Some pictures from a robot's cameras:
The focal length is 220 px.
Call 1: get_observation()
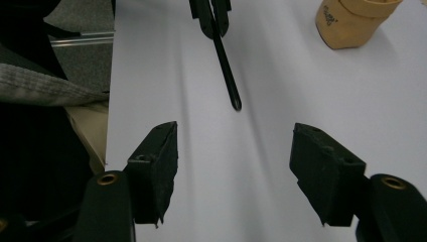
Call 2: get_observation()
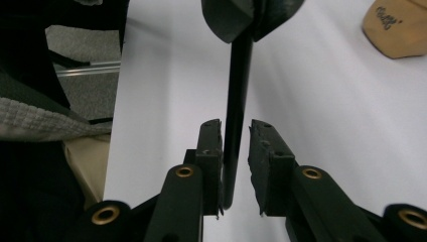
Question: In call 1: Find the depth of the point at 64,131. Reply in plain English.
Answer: Around 0.338 meters.

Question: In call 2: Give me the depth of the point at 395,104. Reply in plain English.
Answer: Approximately 0.217 meters.

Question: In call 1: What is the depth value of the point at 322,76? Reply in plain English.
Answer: Around 0.295 meters.

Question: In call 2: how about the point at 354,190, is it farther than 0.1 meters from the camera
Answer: yes

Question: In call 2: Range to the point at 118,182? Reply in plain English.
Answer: Roughly 0.175 meters from the viewpoint.

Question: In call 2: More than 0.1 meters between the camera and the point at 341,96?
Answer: yes

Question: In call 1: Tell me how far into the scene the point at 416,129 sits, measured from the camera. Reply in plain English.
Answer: 0.263 meters, roughly.

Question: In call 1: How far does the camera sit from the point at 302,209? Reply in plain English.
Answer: It's roughly 0.221 meters from the lens.

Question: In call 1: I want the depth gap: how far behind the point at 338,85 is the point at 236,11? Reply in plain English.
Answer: Around 0.056 meters deeper.

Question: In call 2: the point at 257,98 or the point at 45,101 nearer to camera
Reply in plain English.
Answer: the point at 257,98

